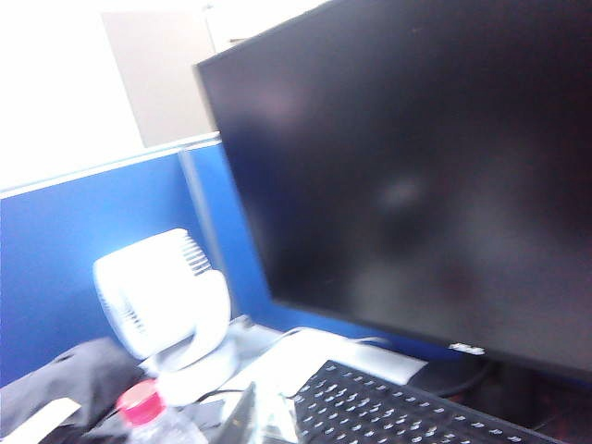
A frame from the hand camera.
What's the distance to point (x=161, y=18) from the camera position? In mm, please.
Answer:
Its depth is about 2028 mm.
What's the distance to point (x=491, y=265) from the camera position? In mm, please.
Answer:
Its depth is about 372 mm.
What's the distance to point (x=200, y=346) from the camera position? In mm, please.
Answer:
Its depth is about 758 mm.
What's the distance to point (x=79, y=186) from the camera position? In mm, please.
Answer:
Its depth is about 813 mm.
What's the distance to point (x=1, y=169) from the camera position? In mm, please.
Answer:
Its depth is about 1415 mm.
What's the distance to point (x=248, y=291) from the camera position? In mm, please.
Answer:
Its depth is about 982 mm.
